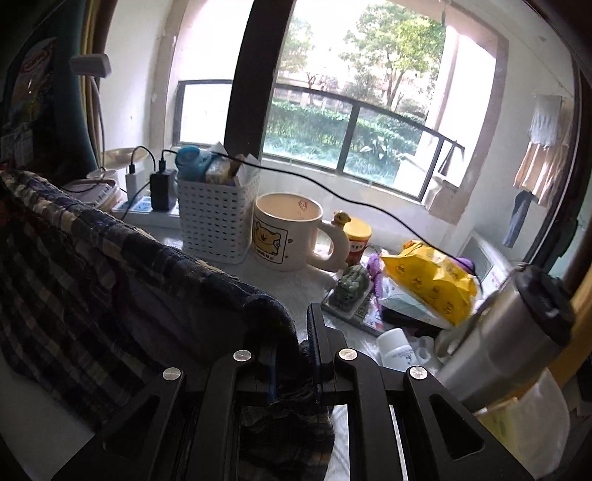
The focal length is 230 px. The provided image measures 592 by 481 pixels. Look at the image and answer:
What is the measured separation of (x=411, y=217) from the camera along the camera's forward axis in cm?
179.2

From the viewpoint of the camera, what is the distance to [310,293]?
11.52 inches

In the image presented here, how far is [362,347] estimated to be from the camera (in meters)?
0.23

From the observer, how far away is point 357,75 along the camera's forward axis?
1.31m

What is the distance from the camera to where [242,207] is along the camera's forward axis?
0.27 m

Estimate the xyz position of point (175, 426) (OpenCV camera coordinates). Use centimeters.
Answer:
(-3.5, 5.1, 4.5)

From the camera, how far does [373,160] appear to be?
1.70m

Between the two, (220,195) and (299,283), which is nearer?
(220,195)

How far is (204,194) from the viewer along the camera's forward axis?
0.836ft

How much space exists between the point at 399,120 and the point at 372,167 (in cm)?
48.4

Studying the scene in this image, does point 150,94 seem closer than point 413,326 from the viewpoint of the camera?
No

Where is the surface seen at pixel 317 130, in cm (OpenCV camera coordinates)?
(19.2, -98.5, 163.9)

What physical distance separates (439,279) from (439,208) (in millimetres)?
1766

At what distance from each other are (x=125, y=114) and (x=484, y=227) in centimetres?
299.0

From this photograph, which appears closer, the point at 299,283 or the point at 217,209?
the point at 217,209

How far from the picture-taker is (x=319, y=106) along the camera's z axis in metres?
1.52

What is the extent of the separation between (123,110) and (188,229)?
1.73 meters

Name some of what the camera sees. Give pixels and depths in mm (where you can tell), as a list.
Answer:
- steel tumbler (510, 326)
- white perforated basket (217, 218): 273 mm
- bear-print mug (286, 232): 287 mm
- plaid pants (92, 259)
- yellow packet (433, 278): 248 mm
- white tabletop (280, 276): 309 mm
